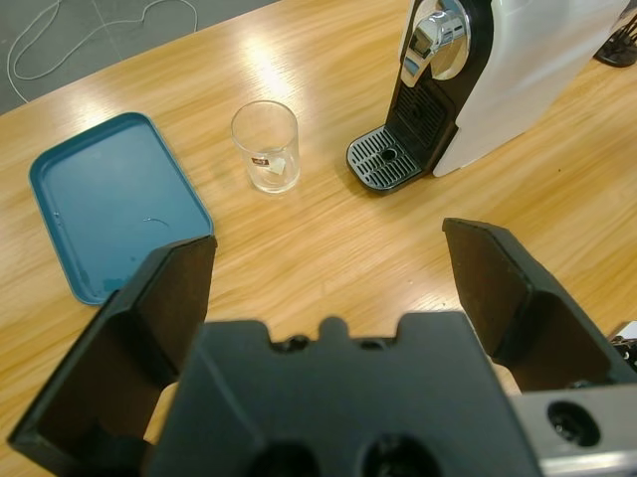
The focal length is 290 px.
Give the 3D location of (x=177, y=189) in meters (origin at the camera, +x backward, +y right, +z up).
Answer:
(-0.380, -0.190, 0.088)

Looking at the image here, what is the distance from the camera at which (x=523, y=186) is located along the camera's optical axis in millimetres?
399

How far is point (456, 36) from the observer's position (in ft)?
0.75

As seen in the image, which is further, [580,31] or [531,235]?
[531,235]

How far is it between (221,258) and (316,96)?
0.907 feet

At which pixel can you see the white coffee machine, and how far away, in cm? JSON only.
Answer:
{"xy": [518, 70], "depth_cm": 25.4}

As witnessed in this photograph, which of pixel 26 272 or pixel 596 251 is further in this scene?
pixel 596 251

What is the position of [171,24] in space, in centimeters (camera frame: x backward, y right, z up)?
(-147.2, -77.7, 118.2)

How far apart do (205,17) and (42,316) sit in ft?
5.80

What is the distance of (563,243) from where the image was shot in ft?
1.23

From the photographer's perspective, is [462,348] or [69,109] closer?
[462,348]

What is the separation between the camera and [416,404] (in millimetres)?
44

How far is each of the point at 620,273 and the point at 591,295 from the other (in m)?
0.06

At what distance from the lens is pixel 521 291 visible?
0.248 feet

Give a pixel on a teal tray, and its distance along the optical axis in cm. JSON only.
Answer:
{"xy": [110, 199], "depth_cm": 37.4}

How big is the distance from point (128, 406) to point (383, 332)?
0.29 metres

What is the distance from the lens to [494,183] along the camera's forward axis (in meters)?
0.40

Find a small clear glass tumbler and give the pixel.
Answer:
(266, 144)

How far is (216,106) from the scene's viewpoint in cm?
42.6

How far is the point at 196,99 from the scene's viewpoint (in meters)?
0.43
